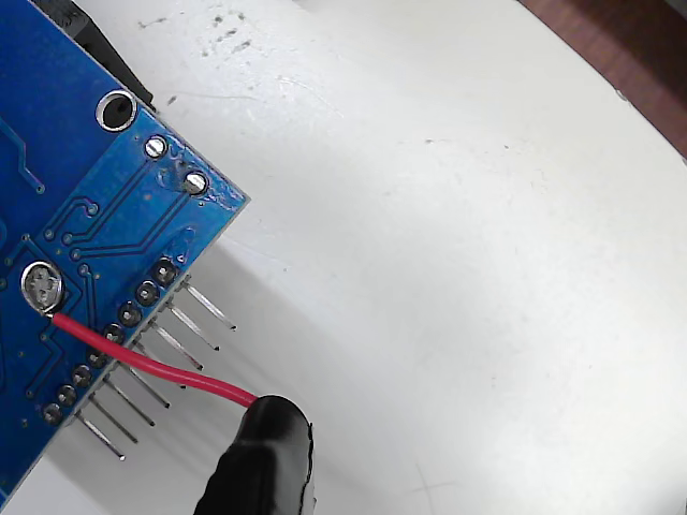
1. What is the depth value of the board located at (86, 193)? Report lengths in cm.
10.0 cm
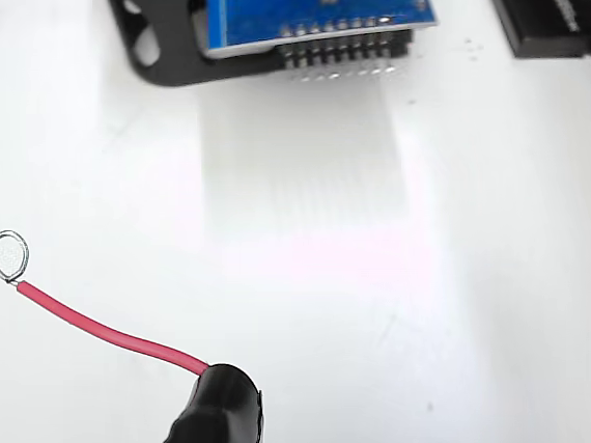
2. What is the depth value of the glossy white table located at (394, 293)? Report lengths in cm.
29.3 cm
